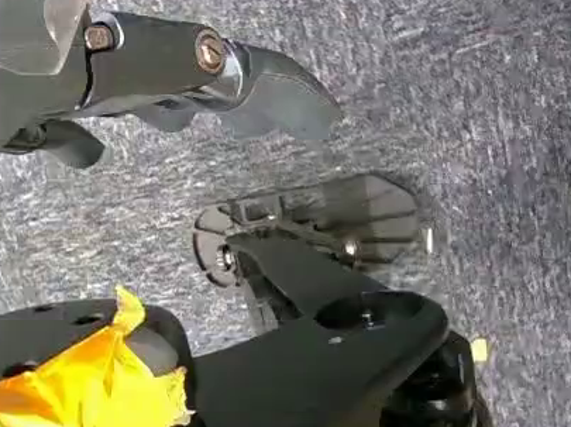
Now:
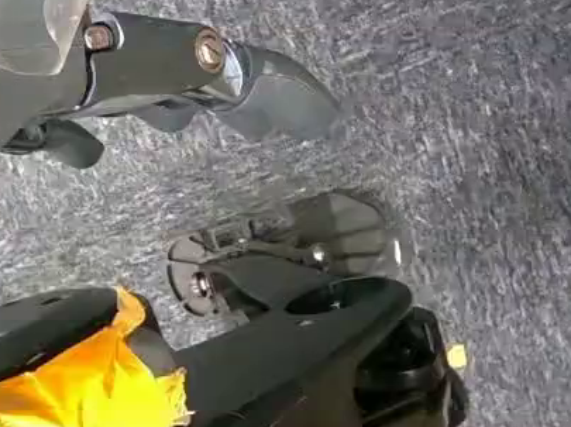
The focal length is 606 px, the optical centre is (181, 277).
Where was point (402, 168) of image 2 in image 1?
[444, 155]
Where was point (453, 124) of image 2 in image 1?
[504, 114]
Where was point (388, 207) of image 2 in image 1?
[425, 194]
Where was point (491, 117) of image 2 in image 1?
[545, 110]
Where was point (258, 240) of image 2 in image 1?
[288, 218]
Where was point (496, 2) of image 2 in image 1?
out of view
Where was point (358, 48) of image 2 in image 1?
[412, 25]
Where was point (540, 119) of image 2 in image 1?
out of view
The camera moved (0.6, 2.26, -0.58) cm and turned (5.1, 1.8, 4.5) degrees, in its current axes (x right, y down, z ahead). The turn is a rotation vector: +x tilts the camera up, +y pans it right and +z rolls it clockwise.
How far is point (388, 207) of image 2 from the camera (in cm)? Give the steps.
Same point in image 1: (425, 194)
Lens distortion: small
Corrected for the turn = (425, 194) rotated by (-5.1, -1.8, -4.5) degrees = (396, 231)
Parallax in y = 231 - 207 = 24 px
Pixels from centre = 231 - 277 = -46 px
Depth = (focal length * move down - pixels from centre * move ahead) / parallax = (606 * 2.26 - (-46) * (-0.58)) / 24 = (1369.56 - 26.68) / 24 = 1342.88 / 24 = 56.0 cm
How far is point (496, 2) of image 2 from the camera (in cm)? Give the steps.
Same point in image 1: out of view, so can't triangulate
Estimated depth: about 49.6 cm
